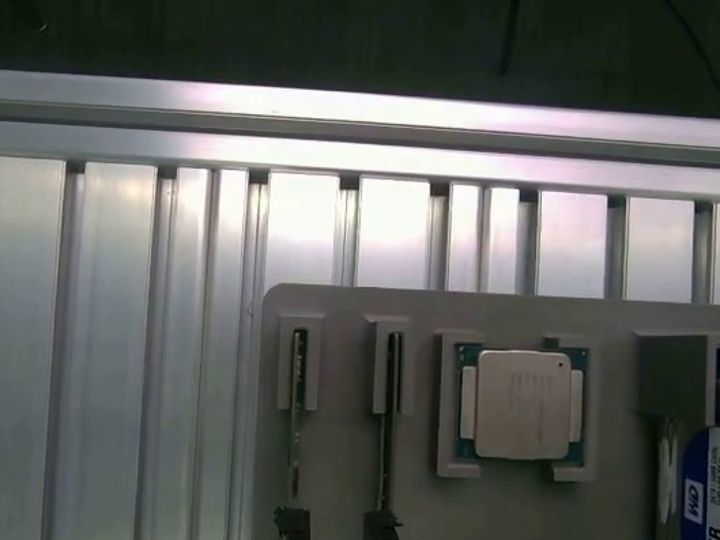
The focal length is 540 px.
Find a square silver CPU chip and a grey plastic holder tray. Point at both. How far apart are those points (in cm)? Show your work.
Square silver CPU chip: at (524, 386), depth: about 21.2 cm
Grey plastic holder tray: at (506, 520), depth: about 22.3 cm
Offset in the image plane: about 5.7 cm
Depth offset = 22.3 - 21.2 = 1.1 cm
Distance = sqrt(offset in the image plane^2 + depth offset^2) = sqrt(5.7^2 + 1.1^2) = 5.8 cm
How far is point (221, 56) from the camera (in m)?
1.080
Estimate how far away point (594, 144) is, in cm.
23.8
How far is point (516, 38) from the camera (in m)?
1.112
